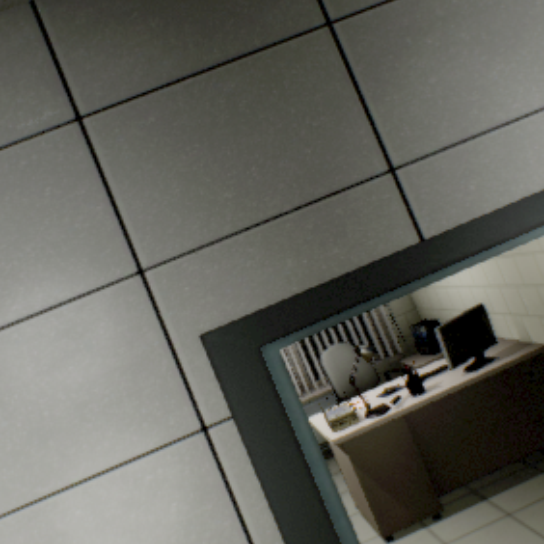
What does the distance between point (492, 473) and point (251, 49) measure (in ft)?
14.7

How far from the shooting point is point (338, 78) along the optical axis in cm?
189

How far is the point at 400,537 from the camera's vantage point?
482 centimetres

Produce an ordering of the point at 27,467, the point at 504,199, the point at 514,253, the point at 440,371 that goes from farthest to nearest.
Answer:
1. the point at 440,371
2. the point at 514,253
3. the point at 504,199
4. the point at 27,467

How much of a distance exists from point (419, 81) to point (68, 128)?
108 centimetres

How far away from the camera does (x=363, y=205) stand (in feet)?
6.20

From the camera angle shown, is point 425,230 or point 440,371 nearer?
point 425,230

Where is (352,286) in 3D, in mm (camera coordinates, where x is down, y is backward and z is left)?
(38, -1853, -224)

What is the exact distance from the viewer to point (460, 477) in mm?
4940

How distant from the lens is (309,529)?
1.81 meters

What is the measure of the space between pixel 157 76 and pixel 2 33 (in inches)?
18.6

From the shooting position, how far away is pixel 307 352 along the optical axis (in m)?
7.09

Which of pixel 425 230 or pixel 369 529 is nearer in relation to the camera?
pixel 425 230

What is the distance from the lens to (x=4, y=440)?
169 centimetres

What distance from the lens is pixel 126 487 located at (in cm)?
175

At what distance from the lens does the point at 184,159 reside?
1802mm

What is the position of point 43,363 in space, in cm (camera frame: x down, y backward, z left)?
(26, -172, 66)

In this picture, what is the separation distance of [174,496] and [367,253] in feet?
2.96

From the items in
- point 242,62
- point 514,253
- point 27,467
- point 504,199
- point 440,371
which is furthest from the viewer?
point 440,371

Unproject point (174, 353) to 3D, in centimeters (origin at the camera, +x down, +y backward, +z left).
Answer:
(23, -178, 29)

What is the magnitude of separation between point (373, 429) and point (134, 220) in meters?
3.49

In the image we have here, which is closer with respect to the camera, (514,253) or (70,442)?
(70,442)

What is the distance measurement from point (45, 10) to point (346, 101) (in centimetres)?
94
